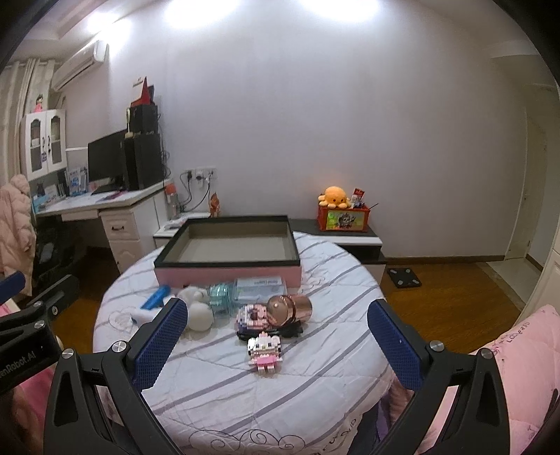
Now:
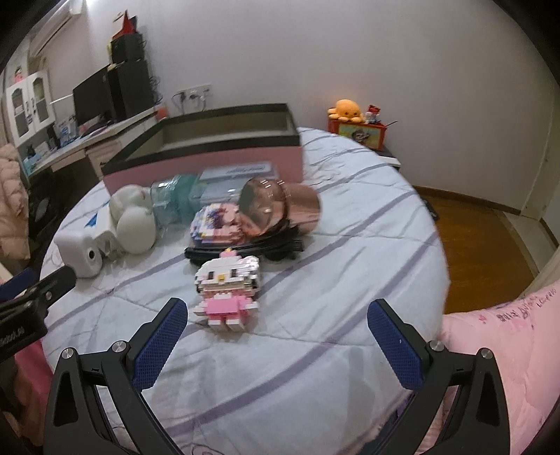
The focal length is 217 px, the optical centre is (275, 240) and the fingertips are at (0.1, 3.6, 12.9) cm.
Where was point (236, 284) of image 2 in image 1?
[271, 350]
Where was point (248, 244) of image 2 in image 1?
[273, 329]
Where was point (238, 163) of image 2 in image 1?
[260, 276]
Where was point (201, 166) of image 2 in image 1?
[235, 276]
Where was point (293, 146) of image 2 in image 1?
[296, 265]
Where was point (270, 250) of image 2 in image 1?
[284, 332]
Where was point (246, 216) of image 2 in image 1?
[271, 315]
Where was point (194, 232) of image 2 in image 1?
[240, 322]
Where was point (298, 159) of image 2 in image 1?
[298, 274]
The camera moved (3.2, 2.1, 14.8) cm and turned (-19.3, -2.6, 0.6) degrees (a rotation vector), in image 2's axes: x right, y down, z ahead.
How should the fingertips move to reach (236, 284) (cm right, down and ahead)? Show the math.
Match in image 1: (271, 350)
Lens distortion: small
Without the rotation = (271, 350) rotated by (19.3, 2.6, -0.6) degrees = (282, 269)
Shift in x = 282 − 236 = 46 px
Pixels from centre = 282 − 275 = 7 px
Depth = (focal length × move right − pixels from centre × move ahead) ÷ shift = (217 × 3.2 − 7 × 14.8) ÷ 46 = (694.4 − 103.6) ÷ 46 = 590.8 ÷ 46 = 12.8 cm
Right of the camera = (x − centre x) × depth ÷ focal length = (236 − 275) × 12.8 ÷ 217 = -2.3 cm
Down from the camera = (y − centre y) × depth ÷ focal length = (284 − 240) × 12.8 ÷ 217 = 2.6 cm
From the fingertips = (right, down, depth) − fingertips = (-2.3, 2.6, 12.8) − (0.1, 3.6, 12.9) = (-2.4, -1.0, -0.1) cm
Would closing now pinch that exact spot? maybe
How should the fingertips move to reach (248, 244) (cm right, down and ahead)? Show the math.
Match in image 1: (273, 329)
Lens distortion: small
Without the rotation = (273, 329) rotated by (19.3, 2.6, -0.6) degrees = (283, 251)
Shift in x = 283 − 248 = 35 px
Pixels from centre = 283 − 275 = 8 px
Depth = (focal length × move right − pixels from centre × move ahead) ÷ shift = (217 × 3.2 − 8 × 14.8) ÷ 35 = (694.4 − 118.4) ÷ 35 = 576 ÷ 35 = 16.5 cm
Right of the camera = (x − centre x) × depth ÷ focal length = (248 − 275) × 16.5 ÷ 217 = -2.1 cm
Down from the camera = (y − centre y) × depth ÷ focal length = (244 − 240) × 16.5 ÷ 217 = 0.3 cm
From the fingertips = (right, down, depth) − fingertips = (-2.1, 0.3, 16.5) − (0.1, 3.6, 12.9) = (-2.2, -3.3, 3.6) cm
Would closing now pinch that exact spot? no
